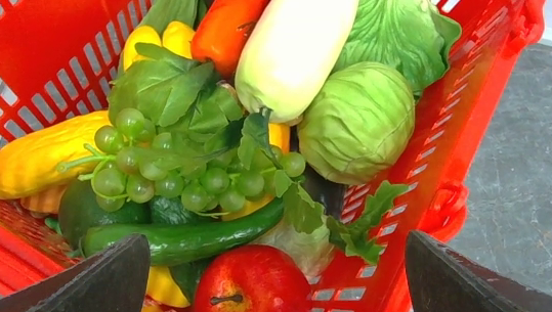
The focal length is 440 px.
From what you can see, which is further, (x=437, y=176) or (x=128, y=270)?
(x=437, y=176)

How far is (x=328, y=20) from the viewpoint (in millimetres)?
314

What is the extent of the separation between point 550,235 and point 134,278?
21.47 inches

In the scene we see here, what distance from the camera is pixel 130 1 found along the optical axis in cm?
41.0

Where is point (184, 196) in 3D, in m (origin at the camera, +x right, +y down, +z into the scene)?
(-0.060, 0.027, 0.291)

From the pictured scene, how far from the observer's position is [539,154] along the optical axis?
568mm

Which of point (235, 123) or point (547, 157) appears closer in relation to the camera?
point (235, 123)

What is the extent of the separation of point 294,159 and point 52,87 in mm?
214

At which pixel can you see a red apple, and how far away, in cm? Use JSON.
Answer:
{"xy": [250, 299], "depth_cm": 26.7}

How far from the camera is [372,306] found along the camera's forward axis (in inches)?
8.86

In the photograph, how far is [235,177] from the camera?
0.995ft

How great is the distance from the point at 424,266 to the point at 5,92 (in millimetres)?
334

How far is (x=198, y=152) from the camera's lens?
28.8 centimetres

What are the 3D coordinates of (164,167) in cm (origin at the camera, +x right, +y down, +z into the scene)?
(-7.0, 0.7, 27.7)

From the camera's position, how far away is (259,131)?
0.930 feet

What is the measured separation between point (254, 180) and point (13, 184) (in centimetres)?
18.9

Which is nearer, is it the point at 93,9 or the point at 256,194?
the point at 256,194

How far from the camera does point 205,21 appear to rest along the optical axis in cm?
35.1
